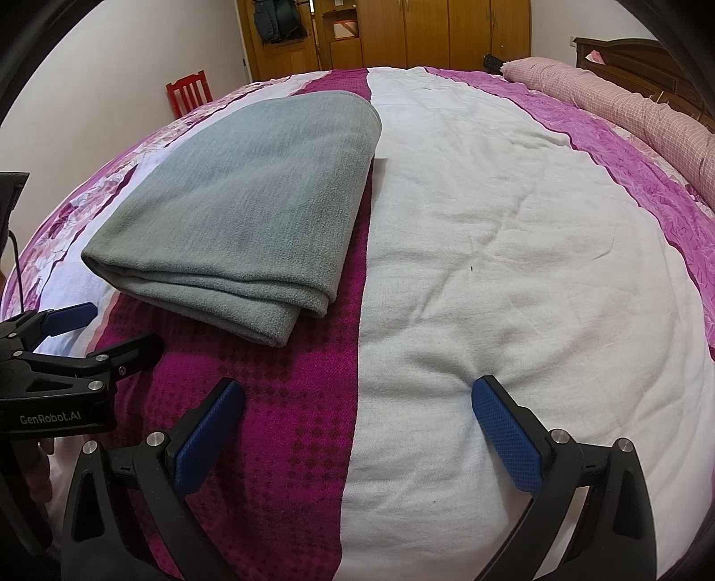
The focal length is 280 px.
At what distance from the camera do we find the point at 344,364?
0.370ft

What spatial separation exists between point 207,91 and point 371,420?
108.50 inches

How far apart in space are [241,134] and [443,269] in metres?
0.179

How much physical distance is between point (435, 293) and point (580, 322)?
3.24 inches

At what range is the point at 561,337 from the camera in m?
0.106

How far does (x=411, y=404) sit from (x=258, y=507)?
7.7 centimetres

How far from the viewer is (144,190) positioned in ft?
0.473

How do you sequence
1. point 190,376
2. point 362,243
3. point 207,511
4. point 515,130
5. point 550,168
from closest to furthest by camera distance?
point 207,511 < point 190,376 < point 362,243 < point 550,168 < point 515,130

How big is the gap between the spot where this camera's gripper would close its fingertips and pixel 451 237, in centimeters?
8.6

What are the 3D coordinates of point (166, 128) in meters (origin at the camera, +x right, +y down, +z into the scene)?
(-0.601, -0.536, 0.576)

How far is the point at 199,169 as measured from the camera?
0.158 metres

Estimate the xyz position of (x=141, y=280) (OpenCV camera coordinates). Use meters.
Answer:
(-0.121, -0.011, 0.118)

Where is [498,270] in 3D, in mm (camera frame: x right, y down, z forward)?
(71, -15, 126)

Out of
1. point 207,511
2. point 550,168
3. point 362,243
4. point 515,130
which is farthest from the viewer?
point 515,130

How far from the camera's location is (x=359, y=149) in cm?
14.9

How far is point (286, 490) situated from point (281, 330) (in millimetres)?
66

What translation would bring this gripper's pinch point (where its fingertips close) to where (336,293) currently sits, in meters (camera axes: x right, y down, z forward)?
(-0.011, -0.039, 0.001)

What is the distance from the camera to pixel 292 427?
0.100 meters

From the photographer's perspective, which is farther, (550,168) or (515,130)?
(515,130)

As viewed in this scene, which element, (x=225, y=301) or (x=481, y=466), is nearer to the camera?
(x=481, y=466)

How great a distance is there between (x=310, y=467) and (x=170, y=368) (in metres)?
0.088

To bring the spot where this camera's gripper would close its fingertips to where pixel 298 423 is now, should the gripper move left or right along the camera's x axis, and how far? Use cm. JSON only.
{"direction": "left", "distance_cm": 2.5}

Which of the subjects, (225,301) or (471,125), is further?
(471,125)

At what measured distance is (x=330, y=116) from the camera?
0.161 meters

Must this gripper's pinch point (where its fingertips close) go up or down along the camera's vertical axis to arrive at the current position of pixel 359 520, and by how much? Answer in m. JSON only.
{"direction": "down", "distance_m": 0.047}

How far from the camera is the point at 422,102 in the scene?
1.098 ft

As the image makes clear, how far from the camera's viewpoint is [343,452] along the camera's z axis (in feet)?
0.309
